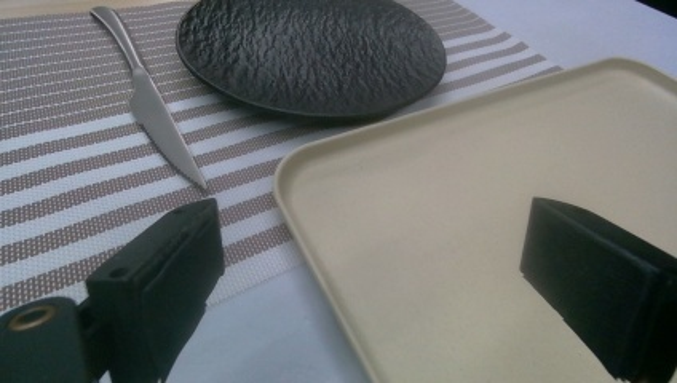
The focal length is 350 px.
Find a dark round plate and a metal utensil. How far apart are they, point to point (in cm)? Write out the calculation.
Dark round plate: at (337, 59), depth: about 27.9 cm
Metal utensil: at (149, 107), depth: about 22.7 cm
Difference in the image plane: about 13.4 cm
Depth difference = 27.9 - 22.7 = 5.2 cm
Distance = sqrt(difference in the image plane^2 + depth difference^2) = sqrt(13.4^2 + 5.2^2) = 14.4 cm
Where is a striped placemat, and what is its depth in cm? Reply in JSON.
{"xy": [90, 185], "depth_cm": 18.5}
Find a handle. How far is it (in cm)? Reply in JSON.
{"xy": [120, 34], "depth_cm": 27.6}
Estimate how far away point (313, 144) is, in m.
0.204
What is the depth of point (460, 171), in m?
0.224
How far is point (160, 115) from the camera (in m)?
0.224
